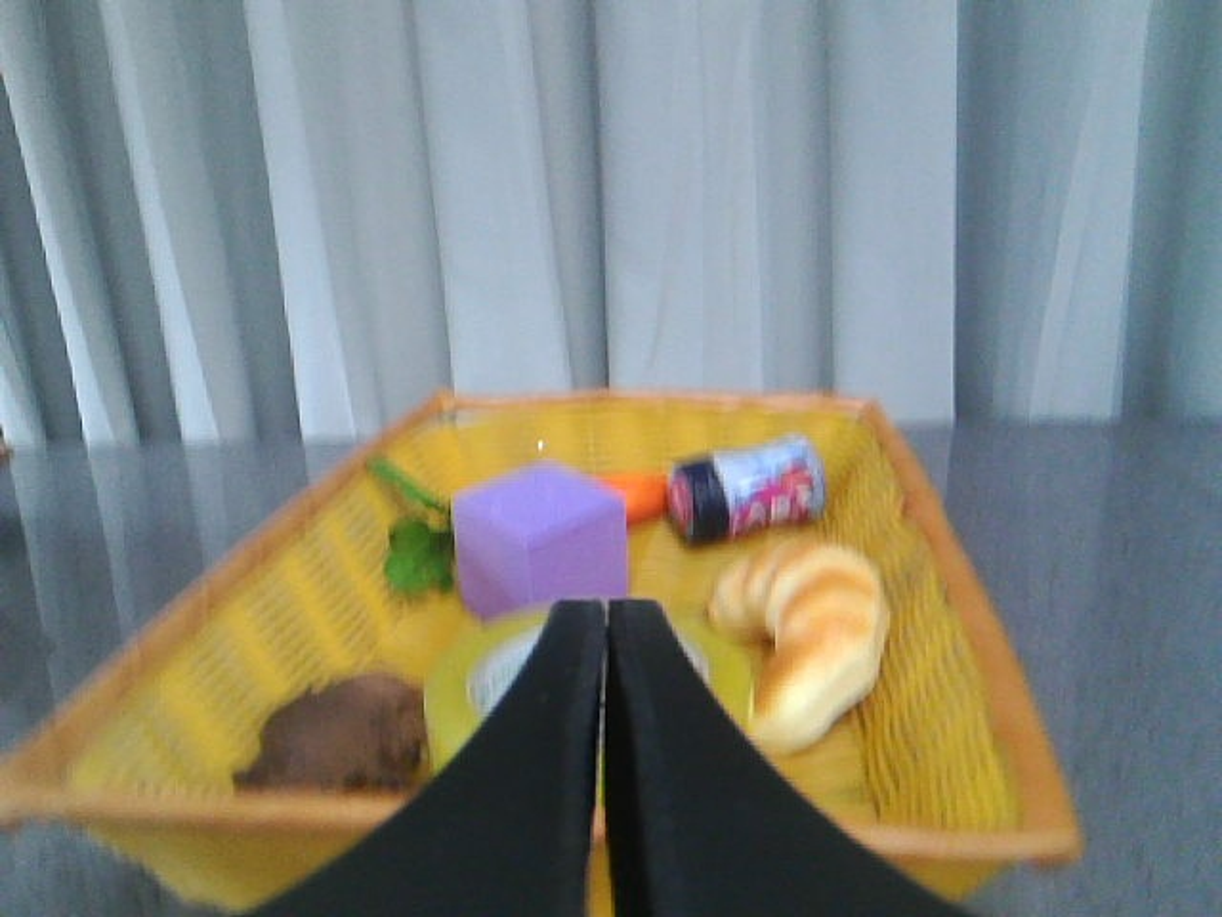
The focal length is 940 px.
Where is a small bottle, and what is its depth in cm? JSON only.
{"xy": [736, 491], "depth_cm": 50.5}
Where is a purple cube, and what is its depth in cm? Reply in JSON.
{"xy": [541, 533], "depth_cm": 41.0}
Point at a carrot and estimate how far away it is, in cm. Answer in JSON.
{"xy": [642, 488], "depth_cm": 54.3}
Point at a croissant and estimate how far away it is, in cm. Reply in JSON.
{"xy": [808, 597], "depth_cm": 36.4}
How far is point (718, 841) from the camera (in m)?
0.066
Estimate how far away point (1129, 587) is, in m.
0.475
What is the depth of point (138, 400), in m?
0.803
